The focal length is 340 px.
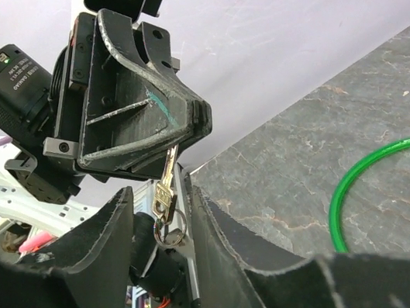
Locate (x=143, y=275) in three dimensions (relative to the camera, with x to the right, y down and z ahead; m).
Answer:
(-0.085, 0.166, 0.448)

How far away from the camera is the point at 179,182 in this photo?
70.6 centimetres

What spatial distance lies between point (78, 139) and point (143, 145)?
0.07 metres

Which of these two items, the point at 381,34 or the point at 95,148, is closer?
the point at 95,148

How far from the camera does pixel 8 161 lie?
325 millimetres

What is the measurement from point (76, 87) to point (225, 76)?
52.3cm

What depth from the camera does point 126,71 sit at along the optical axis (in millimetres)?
191

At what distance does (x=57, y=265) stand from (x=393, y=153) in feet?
1.57

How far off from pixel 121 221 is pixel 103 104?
105 mm

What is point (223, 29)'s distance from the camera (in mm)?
646

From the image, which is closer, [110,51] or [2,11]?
[110,51]

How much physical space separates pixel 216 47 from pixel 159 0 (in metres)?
0.42

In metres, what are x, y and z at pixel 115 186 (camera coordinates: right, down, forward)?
(-0.214, 0.076, 0.782)

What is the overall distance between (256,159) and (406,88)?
0.802 feet

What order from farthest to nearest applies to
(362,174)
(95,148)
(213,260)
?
(362,174) → (95,148) → (213,260)

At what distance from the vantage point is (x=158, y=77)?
6.15 inches

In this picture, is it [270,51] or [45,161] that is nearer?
[45,161]

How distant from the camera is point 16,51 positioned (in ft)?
0.82

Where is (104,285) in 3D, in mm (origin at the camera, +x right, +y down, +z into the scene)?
(-21, 28, 68)

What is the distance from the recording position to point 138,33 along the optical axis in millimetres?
214

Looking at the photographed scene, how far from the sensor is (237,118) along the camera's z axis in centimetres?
74.5

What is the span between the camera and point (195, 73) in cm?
67.9

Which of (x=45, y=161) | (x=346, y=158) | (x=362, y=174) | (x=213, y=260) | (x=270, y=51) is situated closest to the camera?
(x=213, y=260)
